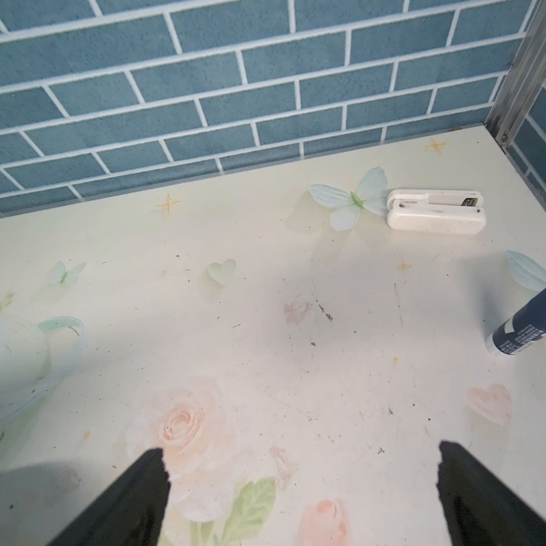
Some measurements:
### Verify: width of the white stapler at (435, 212) > 10 cm? Write 1 for yes and 0 for no.
0

### Let me know the depth of the white stapler at (435, 212).
Roughly 34.9 cm.

### Give me the depth of the upright blue tube at (537, 317).
Roughly 23.2 cm.

### Can you estimate how long the white stapler at (435, 212) is?
Roughly 10.5 cm.

